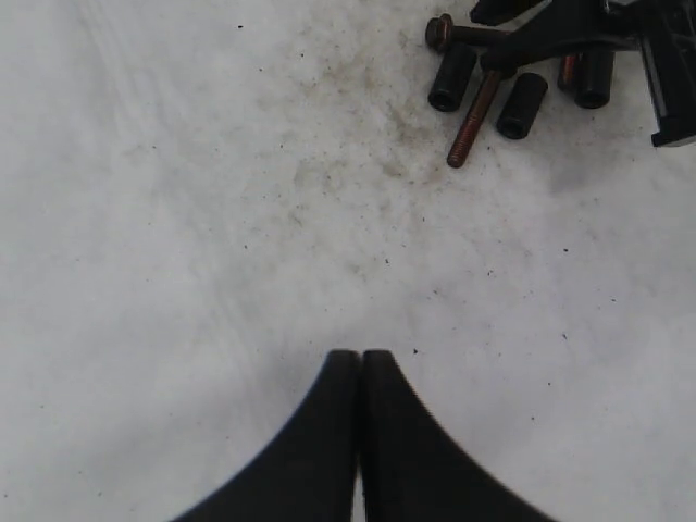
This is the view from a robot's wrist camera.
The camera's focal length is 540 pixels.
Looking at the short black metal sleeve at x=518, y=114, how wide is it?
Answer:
1.7 centimetres
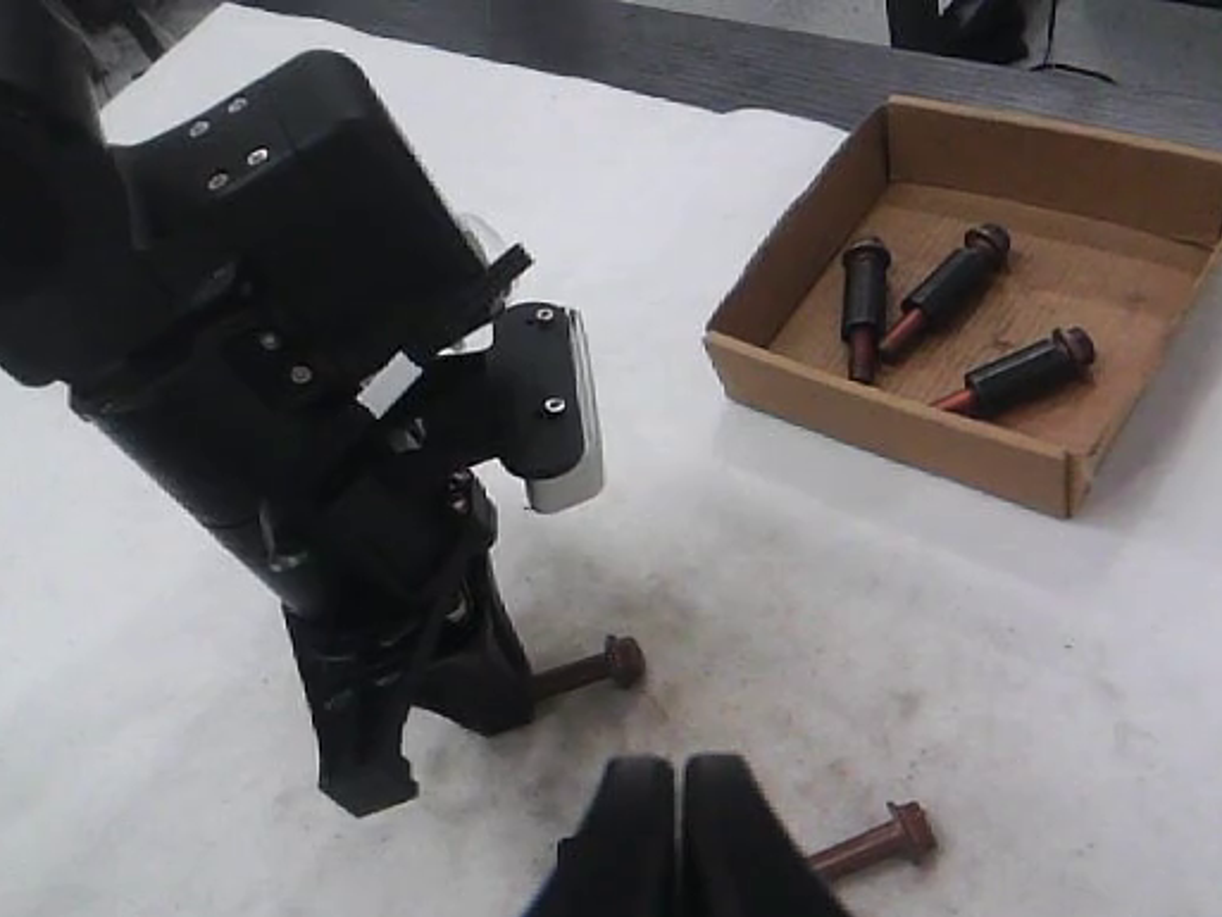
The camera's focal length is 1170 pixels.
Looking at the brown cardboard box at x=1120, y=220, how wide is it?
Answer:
16.1 centimetres
